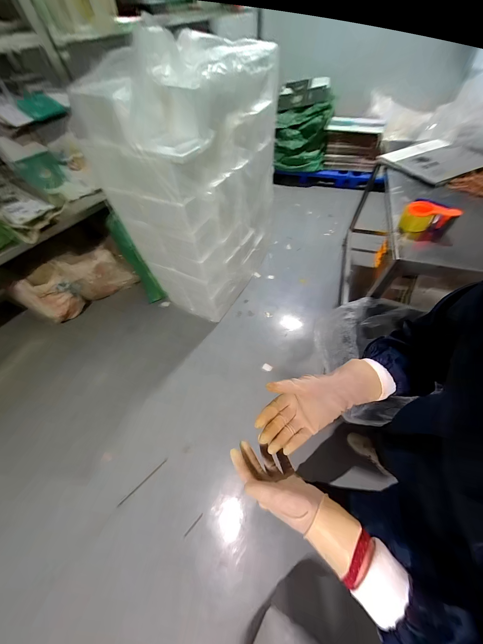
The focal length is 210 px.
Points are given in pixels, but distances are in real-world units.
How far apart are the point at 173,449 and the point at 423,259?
1.466m

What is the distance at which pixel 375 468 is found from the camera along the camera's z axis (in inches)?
37.17

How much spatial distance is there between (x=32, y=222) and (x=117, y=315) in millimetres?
738

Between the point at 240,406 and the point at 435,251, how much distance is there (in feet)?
3.725

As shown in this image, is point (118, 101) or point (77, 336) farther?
point (77, 336)

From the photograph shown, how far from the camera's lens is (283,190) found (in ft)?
6.645

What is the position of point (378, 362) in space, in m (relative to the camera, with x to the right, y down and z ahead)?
(0.234, 0.069, 0.350)

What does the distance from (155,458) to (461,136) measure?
114.66 inches

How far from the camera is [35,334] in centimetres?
146.7

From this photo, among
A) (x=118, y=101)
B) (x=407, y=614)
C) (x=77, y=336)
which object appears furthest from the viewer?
(x=77, y=336)

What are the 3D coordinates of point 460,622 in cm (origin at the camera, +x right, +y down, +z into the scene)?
(20.8, 28.5, 19.5)

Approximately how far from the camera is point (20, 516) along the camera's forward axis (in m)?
1.288

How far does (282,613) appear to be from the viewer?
2.556ft

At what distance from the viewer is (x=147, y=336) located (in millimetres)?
1658

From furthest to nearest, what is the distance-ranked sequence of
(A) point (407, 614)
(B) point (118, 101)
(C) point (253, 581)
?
(C) point (253, 581) > (B) point (118, 101) > (A) point (407, 614)

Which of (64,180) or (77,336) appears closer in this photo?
(64,180)

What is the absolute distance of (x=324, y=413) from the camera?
336mm

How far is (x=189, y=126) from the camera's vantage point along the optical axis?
28.93 inches

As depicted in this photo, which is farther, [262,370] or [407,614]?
[262,370]

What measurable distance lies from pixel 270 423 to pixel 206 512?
1009 millimetres

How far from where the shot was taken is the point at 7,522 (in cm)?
126.5

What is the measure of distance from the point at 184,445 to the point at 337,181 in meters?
2.610

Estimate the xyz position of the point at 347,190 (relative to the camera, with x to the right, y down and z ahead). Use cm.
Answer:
(101.7, -125.2, 196.3)
